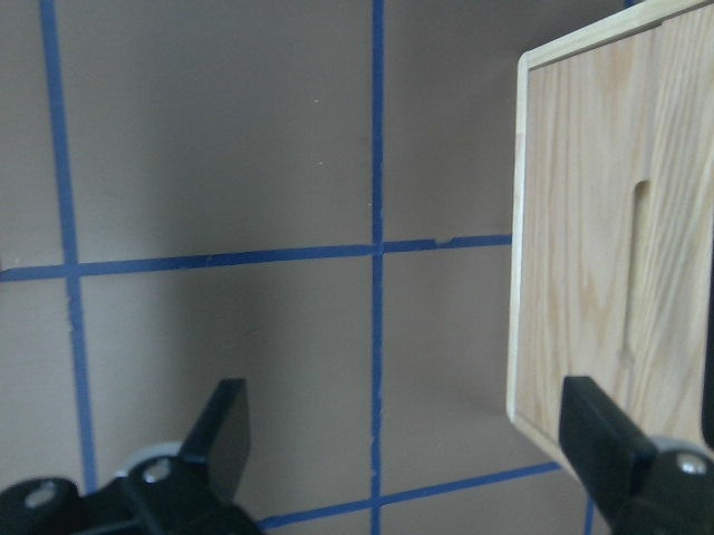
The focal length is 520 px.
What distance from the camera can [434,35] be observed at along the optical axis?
42.4cm

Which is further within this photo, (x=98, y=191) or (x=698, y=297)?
(x=98, y=191)

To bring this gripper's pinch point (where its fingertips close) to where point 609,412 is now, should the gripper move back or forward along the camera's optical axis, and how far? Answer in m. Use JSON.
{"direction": "back", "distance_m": 0.038}

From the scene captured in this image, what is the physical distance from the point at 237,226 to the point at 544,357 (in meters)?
0.27

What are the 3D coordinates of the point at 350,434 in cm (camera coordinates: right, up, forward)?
(-1.4, -15.0, 46.5)

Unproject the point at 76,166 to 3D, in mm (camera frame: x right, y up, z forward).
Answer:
(-208, 71, 374)

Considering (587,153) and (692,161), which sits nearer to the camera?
(692,161)

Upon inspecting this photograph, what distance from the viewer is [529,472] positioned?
523 millimetres

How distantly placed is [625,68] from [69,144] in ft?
1.23

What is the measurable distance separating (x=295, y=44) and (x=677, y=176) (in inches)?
11.01

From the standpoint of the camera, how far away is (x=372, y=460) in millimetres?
475

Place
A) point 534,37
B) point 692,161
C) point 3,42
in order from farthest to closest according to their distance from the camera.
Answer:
point 534,37 > point 3,42 > point 692,161

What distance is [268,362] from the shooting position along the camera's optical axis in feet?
1.43

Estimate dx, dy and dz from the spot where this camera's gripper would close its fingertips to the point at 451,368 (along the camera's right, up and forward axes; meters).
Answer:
(0.067, -0.056, 0.321)

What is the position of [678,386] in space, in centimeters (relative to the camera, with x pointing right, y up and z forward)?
(17.8, -6.9, 29.7)

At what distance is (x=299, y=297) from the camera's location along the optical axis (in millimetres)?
432

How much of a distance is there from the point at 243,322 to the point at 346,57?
0.744 feet

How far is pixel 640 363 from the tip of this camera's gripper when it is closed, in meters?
0.23

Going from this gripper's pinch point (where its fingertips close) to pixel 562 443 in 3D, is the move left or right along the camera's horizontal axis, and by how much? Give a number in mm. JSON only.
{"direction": "right", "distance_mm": 42}

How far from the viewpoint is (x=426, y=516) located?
0.50 meters

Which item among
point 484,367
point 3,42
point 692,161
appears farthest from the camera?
point 484,367

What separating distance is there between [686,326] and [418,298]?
0.22 meters

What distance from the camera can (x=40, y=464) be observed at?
0.40m

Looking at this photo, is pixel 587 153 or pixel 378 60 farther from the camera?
pixel 378 60

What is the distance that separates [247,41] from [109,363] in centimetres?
26.7

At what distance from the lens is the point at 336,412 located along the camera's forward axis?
45.8cm

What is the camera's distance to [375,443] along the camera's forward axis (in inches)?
18.62
